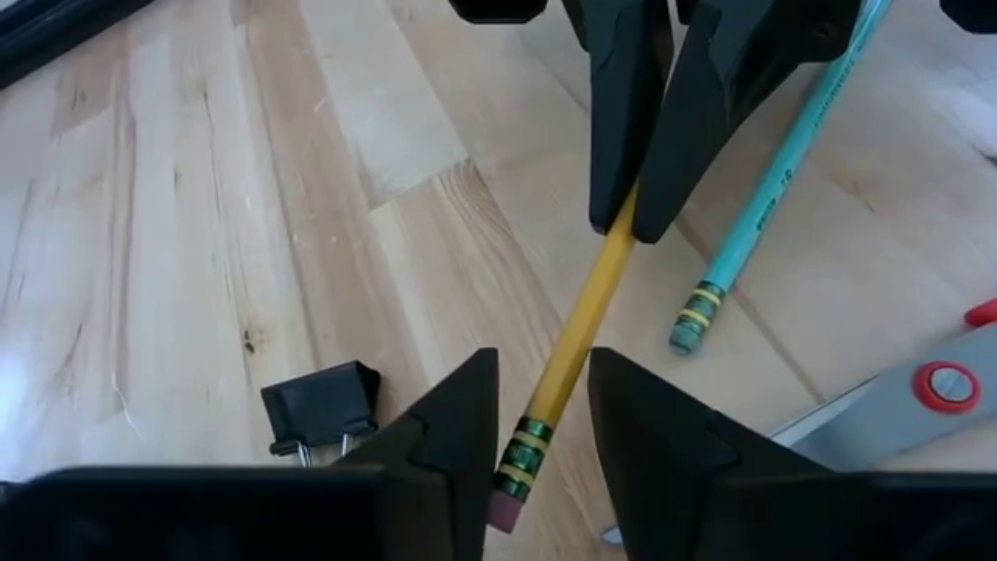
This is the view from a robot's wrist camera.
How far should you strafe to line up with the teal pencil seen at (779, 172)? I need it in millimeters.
71 to the right

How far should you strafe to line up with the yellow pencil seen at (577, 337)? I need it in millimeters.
6 to the right

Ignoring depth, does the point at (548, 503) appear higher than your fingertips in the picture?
no

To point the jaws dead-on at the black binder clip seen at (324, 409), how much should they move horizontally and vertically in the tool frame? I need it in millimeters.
62 to the left / 29 down

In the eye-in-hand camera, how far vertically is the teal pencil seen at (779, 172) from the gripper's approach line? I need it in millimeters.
37 up

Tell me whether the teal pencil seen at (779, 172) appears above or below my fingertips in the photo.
above

